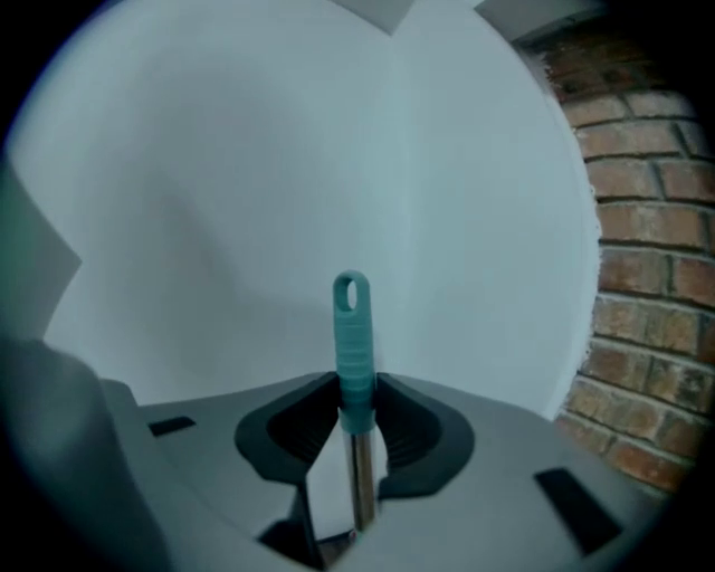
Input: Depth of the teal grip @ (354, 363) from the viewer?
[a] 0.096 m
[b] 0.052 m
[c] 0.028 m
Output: a
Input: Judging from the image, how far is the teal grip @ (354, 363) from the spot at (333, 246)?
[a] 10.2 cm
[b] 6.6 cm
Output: a
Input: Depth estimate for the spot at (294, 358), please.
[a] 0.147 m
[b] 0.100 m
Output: a
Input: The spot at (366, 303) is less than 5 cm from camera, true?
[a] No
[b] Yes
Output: a
